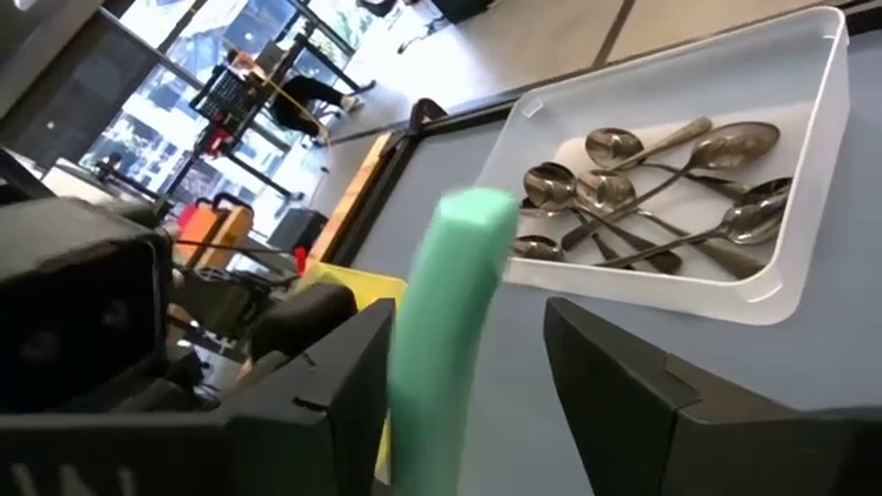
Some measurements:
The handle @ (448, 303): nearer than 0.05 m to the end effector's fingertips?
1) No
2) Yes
2) Yes
